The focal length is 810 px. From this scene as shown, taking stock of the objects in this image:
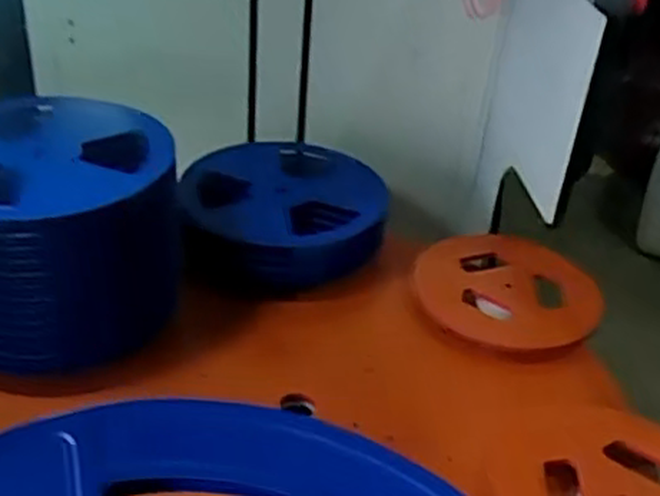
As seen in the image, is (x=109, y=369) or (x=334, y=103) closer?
(x=109, y=369)

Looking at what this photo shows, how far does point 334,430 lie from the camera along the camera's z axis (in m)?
0.303

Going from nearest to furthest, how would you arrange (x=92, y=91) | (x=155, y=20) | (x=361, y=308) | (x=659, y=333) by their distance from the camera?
1. (x=361, y=308)
2. (x=155, y=20)
3. (x=92, y=91)
4. (x=659, y=333)

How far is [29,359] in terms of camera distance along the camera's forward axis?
0.933 m

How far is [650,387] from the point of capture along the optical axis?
182.1 cm

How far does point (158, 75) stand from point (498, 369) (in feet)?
2.822

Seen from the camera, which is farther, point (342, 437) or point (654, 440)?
point (654, 440)

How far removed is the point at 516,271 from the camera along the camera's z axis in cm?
119.0

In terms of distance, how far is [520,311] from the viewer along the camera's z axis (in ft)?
3.703

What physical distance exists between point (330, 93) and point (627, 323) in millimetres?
921

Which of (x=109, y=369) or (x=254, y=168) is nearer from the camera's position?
(x=109, y=369)

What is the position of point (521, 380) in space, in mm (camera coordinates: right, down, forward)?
(244, 168, 1042)

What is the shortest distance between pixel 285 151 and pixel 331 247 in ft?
0.690

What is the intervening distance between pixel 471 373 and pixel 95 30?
869 mm

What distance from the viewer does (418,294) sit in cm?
112.5

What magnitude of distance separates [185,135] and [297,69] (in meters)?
0.397

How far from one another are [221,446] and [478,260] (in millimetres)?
941

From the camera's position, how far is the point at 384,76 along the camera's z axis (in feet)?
4.574

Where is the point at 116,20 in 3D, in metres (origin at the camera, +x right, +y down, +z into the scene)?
(-0.363, -0.386, 1.371)

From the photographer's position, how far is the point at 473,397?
1.007 meters

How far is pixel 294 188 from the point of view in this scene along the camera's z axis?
1.190m

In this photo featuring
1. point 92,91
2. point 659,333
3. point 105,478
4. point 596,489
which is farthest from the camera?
point 659,333

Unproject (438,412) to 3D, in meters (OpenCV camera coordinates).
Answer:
(0.131, 0.198, 0.987)
